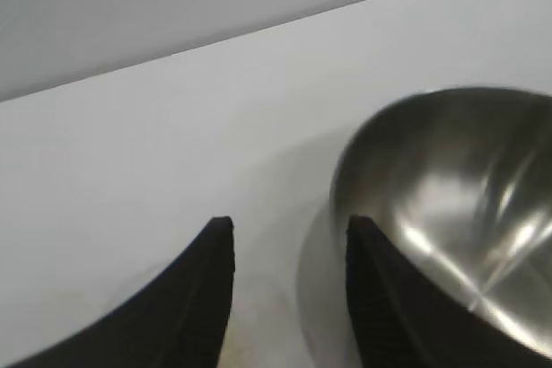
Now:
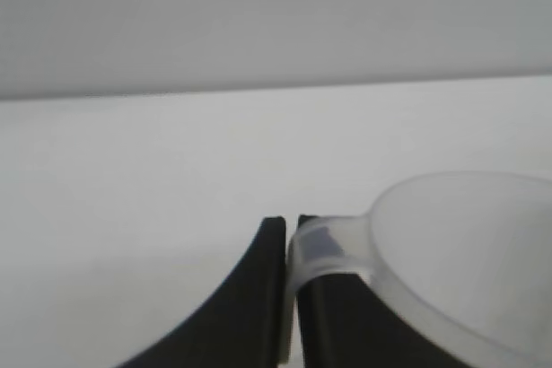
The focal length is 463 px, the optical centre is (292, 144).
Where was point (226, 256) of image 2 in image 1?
[34, 241]
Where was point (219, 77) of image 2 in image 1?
[12, 65]
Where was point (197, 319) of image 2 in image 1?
on the gripper
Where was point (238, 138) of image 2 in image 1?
[42, 123]
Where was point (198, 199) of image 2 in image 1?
[6, 194]
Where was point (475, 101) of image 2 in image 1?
[270, 34]
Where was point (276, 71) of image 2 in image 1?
[69, 46]
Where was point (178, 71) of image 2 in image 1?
out of view
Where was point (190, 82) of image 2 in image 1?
out of view
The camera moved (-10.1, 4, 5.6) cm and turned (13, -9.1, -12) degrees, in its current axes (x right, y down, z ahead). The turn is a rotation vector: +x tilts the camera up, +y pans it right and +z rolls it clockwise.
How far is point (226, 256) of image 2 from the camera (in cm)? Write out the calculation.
In image 1: (34, 241)
Lens distortion: small
With the camera's turn undone = (34, 241) rotated by (-13, 9.1, 12) degrees = (86, 296)
Disparity in x = 86 - 226 = -140 px
Pixels from centre = 86 - 292 = -206 px
Depth = (focal length · move right - pixels from centre · move ahead) / disparity = (463 · (-10.1) - (-206) · 5.6) / (-140) = (-4676.3 - (-1153.6)) / (-140) = -3522.7 / (-140) = 25.2 cm
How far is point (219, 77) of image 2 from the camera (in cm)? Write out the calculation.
In image 1: (12, 65)
Lens distortion: small
With the camera's turn undone = (12, 65) rotated by (-13, 9.1, 12) degrees = (119, 128)
Disparity in x = 119 - 219 = -100 px
Pixels from centre = 119 - 292 = -173 px
Depth = (focal length · move right - pixels from centre · move ahead) / disparity = (463 · (-10.1) - (-173) · 5.6) / (-100) = (-4676.3 - (-968.8)) / (-100) = -3707.5 / (-100) = 37.1 cm
